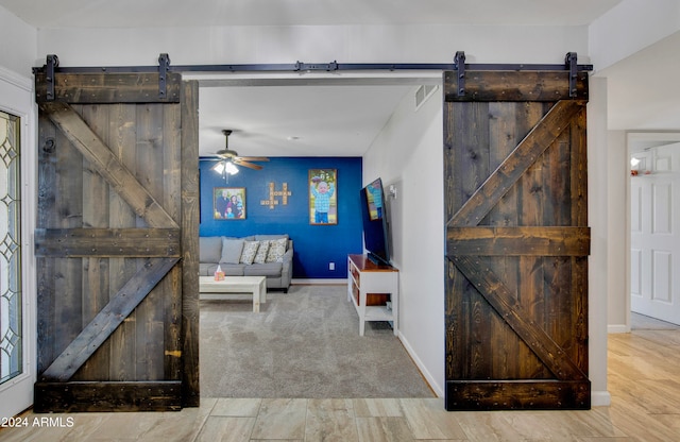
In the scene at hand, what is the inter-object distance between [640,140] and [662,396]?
280 centimetres

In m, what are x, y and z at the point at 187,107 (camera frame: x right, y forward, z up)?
(-0.93, 2.12, 0.69)

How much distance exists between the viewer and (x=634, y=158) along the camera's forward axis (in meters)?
4.38

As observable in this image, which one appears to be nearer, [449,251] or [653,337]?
[449,251]

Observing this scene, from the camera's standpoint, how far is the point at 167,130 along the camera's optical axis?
2117mm

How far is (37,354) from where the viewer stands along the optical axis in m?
2.10

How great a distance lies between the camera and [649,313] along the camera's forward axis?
4262 mm

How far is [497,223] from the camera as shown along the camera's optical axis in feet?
6.93

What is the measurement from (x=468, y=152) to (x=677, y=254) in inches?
145

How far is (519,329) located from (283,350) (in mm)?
2135

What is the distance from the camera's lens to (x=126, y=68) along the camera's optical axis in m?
2.11

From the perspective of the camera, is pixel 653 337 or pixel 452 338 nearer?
pixel 452 338

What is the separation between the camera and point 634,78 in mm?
2248

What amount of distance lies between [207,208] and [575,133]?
619 centimetres

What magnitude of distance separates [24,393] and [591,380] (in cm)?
342

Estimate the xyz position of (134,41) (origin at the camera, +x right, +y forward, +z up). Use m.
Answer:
(-1.26, 2.13, 1.10)

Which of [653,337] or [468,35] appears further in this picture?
[653,337]

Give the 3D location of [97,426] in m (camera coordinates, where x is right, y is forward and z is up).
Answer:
(-1.35, 1.93, -1.15)

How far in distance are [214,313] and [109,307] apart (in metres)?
2.63

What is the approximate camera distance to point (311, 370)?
9.46ft

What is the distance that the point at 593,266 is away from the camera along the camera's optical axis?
7.04 feet
